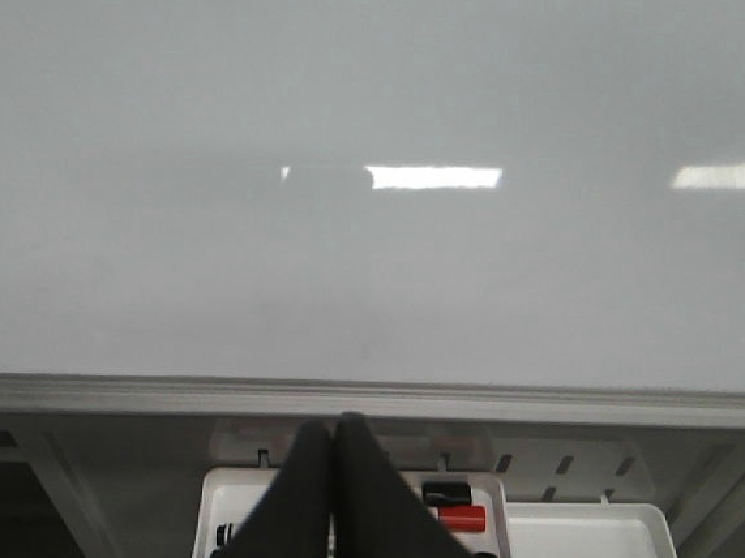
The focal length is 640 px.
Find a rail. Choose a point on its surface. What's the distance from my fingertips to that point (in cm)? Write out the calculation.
Where the fingertips would meet: pixel (339, 463), depth ≈ 11.7 cm
Rail: pixel (330, 399), depth ≈ 30.8 cm
Forward = object depth - fingertip depth = 30.8 - 11.7 = 19.1 cm
Right of the fingertips ≈ -0.3 cm
Down from the fingertips ≈ 2.1 cm
Total distance = sqrt(forward^2 + right^2 + down^2) = sqrt(19.1^2 + (-0.3)^2 + 2.1^2) = 19.2 cm
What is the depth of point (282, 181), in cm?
28.6
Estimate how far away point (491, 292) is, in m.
0.297
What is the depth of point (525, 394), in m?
0.310
